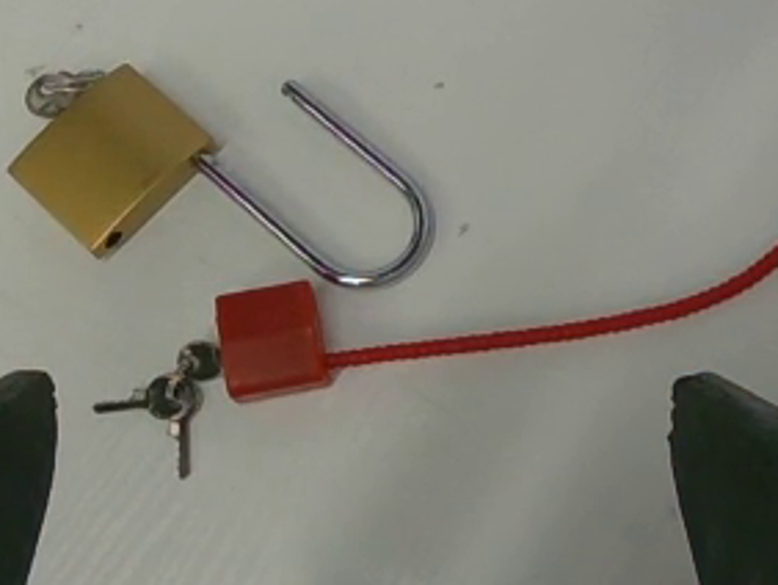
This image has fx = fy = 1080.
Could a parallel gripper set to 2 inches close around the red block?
yes
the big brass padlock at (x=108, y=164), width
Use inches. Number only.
2
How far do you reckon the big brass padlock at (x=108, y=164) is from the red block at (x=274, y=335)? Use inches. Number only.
3
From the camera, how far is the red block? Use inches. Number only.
13
